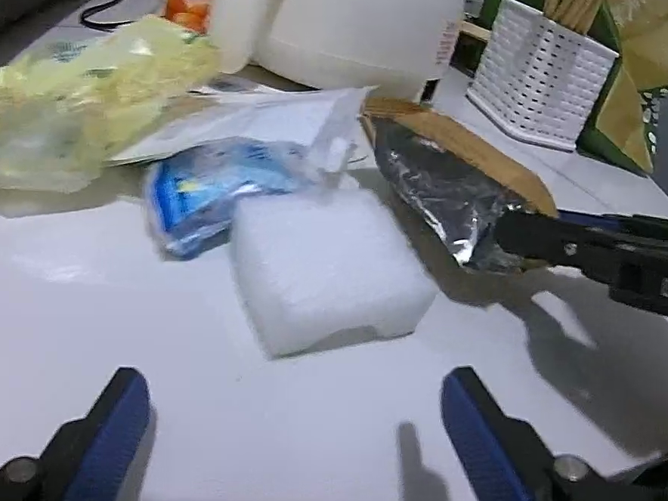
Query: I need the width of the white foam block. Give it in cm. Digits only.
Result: 6.7
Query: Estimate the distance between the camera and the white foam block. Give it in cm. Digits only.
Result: 16.1
